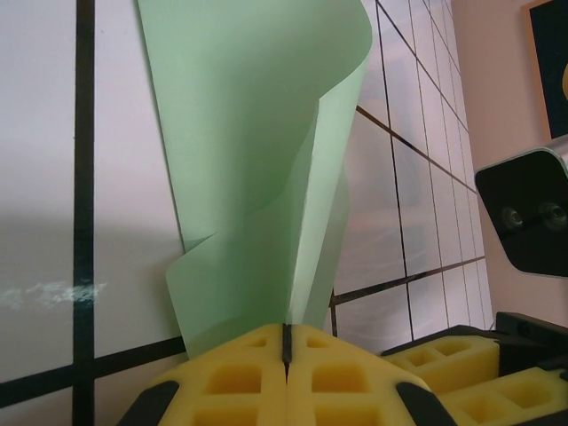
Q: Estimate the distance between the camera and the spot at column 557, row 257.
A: 0.115 m from the camera.
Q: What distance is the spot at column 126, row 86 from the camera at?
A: 0.083 m, roughly.
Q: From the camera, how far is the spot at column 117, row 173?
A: Looks like 0.079 m.
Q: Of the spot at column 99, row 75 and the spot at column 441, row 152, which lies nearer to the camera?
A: Going with the spot at column 99, row 75.
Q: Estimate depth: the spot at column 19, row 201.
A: About 0.063 m from the camera.
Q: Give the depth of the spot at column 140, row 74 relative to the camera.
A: The camera is 0.087 m from the spot at column 140, row 74.
